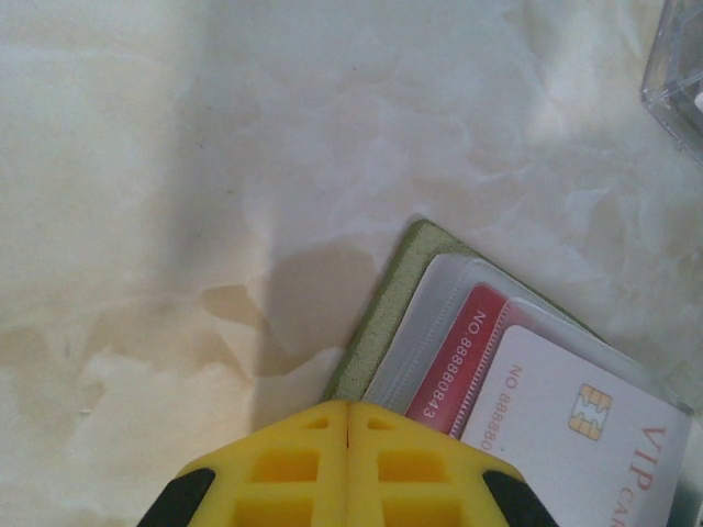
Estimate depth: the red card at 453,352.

94 millimetres

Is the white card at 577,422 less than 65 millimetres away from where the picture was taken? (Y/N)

N

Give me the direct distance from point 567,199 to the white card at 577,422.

66 millimetres

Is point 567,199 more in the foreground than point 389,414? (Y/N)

N

